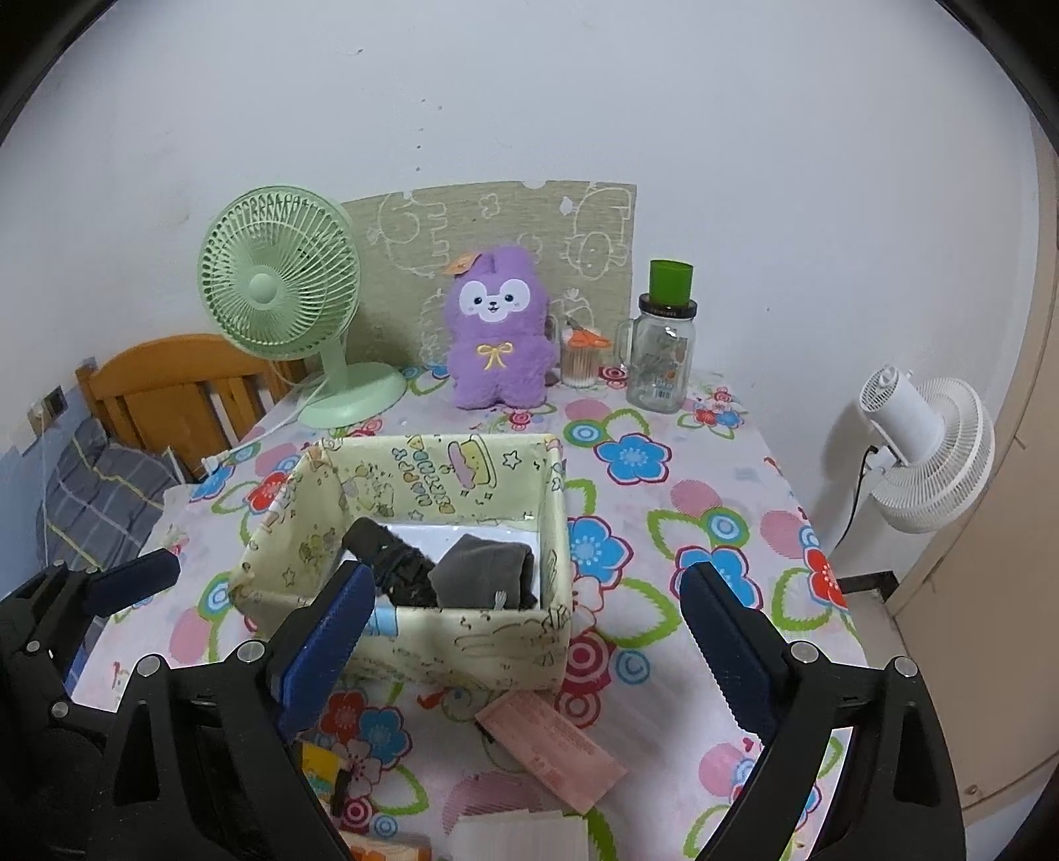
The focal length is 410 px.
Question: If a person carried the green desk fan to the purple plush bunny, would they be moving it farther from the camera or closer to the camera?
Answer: Farther.

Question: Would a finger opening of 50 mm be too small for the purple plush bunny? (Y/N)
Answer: Y.

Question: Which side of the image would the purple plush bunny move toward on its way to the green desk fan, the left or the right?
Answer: Left.

